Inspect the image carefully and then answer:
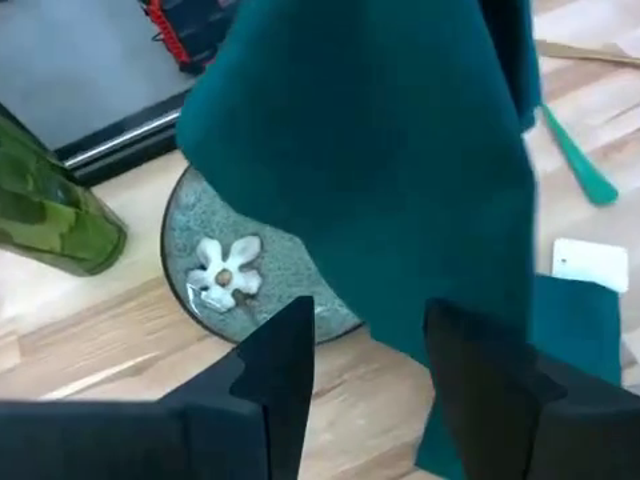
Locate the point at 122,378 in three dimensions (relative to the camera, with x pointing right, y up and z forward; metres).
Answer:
(-0.153, -0.107, 0.337)

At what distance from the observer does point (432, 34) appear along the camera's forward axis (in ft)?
0.26

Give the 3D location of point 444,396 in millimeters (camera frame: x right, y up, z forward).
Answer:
(27, -34, 92)

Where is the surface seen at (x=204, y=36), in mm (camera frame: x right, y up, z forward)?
(-399, 706, 1514)

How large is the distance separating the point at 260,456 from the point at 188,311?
28.0 centimetres

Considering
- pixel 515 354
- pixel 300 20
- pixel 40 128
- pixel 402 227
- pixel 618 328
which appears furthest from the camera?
pixel 40 128

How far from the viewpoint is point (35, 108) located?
69.26 inches

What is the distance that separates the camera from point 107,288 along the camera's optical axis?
0.37 metres

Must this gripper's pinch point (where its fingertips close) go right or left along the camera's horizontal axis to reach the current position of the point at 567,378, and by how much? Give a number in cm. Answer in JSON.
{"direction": "right", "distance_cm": 2.3}

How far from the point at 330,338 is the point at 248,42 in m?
0.22

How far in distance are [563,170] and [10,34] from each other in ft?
8.13

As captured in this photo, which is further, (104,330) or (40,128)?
(40,128)

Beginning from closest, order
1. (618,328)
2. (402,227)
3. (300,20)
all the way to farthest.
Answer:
(300,20)
(402,227)
(618,328)

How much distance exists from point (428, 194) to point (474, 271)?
0.02m

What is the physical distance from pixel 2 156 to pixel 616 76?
47.3 cm

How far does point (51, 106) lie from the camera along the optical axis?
5.736 feet

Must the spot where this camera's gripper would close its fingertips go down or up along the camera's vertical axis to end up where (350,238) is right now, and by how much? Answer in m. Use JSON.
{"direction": "up", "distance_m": 0.021}

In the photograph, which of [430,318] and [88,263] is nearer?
[430,318]

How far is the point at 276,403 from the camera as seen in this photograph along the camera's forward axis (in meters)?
0.06

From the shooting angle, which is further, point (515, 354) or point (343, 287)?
point (343, 287)

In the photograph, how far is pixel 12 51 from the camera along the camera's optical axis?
76.73 inches

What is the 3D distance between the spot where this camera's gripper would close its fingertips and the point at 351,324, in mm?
193

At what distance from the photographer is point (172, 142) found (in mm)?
419

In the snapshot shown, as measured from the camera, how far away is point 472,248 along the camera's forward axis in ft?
0.33

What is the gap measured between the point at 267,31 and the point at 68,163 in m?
0.40

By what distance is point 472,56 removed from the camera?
77 millimetres

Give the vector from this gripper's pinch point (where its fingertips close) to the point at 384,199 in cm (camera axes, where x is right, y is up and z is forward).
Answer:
(0.3, 3.1, 0.8)
